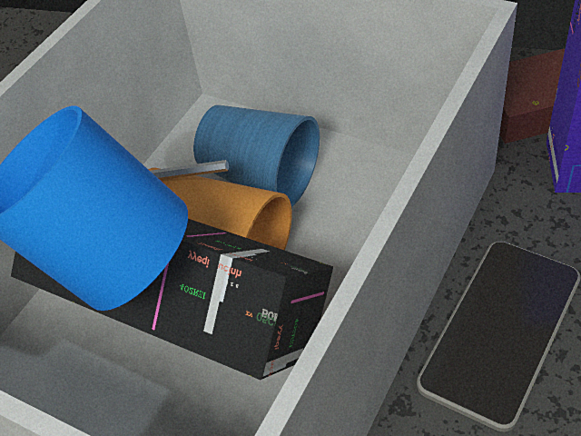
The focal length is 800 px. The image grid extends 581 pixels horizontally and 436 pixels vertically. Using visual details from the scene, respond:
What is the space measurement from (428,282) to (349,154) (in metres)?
0.175

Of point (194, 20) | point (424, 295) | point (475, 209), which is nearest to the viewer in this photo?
point (424, 295)

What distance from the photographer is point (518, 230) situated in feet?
2.109

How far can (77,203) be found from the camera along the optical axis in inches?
16.54

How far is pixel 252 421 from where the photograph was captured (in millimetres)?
556

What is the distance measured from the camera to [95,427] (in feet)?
1.853

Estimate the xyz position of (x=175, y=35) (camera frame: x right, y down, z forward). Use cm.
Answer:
(-10.2, -16.2, 71.3)

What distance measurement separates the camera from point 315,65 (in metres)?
0.681

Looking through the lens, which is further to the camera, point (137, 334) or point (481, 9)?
point (137, 334)

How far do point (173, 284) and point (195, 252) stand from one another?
2.7 centimetres

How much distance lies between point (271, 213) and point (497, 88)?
19.5cm

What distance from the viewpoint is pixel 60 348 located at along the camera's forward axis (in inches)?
24.03

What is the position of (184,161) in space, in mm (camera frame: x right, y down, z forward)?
(-96, -51, 726)

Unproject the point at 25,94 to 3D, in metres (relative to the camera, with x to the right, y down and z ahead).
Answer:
(-0.187, -0.088, 0.568)

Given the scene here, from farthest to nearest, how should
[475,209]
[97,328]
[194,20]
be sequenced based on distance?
1. [194,20]
2. [475,209]
3. [97,328]

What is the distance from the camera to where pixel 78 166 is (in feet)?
1.373

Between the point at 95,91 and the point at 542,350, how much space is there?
0.391 meters

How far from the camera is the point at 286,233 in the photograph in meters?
0.637

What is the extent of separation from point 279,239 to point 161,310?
0.153 meters

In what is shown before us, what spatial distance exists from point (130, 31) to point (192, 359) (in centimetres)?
26.9

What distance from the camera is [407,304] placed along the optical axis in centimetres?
53.3

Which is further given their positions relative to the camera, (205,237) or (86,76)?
(86,76)
